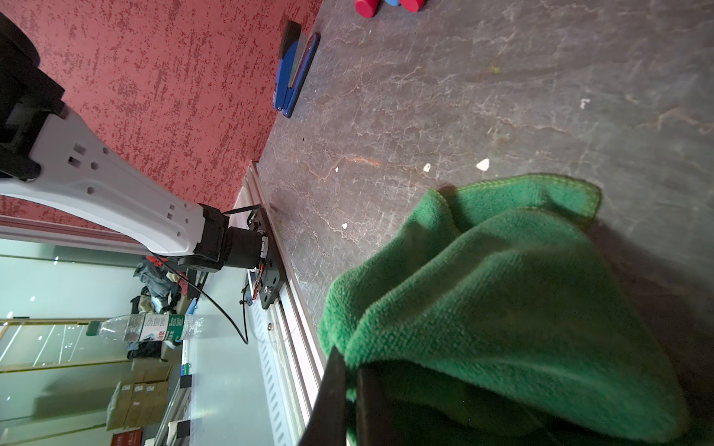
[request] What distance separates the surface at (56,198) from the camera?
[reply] 183 mm.
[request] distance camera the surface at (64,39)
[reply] 432 mm.
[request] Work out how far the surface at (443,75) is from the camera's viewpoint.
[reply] 228 mm.
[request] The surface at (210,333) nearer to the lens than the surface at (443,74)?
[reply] No.
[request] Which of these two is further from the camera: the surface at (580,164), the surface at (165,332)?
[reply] The surface at (165,332).
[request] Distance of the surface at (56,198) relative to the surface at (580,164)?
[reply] 347 mm.
